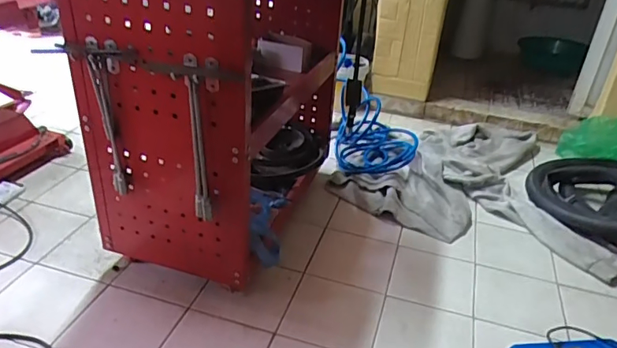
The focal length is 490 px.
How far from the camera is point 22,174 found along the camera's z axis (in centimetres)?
155.2

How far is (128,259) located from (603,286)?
1200mm

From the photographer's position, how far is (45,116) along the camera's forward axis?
1930 mm

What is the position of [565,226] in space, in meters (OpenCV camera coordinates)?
(0.766, 0.155, 1.480)

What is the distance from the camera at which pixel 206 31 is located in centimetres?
81.1

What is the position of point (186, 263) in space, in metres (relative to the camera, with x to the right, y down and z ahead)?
(-0.272, 0.198, 1.097)

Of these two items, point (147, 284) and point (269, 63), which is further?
point (269, 63)

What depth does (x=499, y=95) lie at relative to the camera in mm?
2499

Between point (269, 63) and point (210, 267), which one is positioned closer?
point (210, 267)

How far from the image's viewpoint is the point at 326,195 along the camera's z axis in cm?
153.7

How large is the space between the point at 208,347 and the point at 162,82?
21.06 inches

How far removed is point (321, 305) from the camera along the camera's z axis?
1135mm

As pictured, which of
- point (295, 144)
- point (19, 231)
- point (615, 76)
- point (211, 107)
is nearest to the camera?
point (211, 107)

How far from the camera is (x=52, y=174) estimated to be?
150.1 cm

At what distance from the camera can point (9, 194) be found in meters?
1.43

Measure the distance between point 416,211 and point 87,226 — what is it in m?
0.94

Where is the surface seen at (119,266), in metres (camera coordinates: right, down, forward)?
(-0.458, 0.223, 1.192)

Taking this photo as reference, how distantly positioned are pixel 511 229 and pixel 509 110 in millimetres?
982

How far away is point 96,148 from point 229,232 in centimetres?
33.0

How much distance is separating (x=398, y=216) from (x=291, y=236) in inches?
12.52

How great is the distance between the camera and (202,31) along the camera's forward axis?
815 mm

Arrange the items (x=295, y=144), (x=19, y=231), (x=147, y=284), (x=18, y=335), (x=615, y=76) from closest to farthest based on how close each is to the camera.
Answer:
(x=18, y=335), (x=147, y=284), (x=19, y=231), (x=295, y=144), (x=615, y=76)

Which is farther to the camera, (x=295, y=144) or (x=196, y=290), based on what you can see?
(x=295, y=144)
